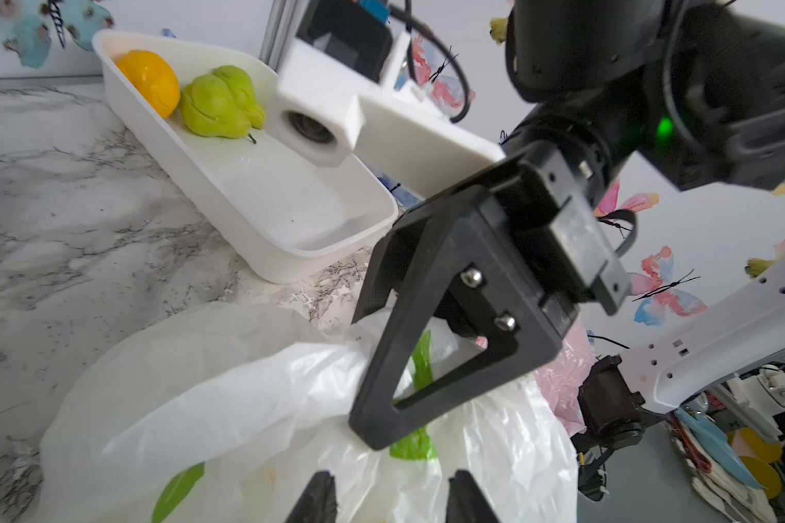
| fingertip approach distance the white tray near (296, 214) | 42.0cm. |
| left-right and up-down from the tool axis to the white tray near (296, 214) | Left by 12.9cm, down by 4.6cm. |
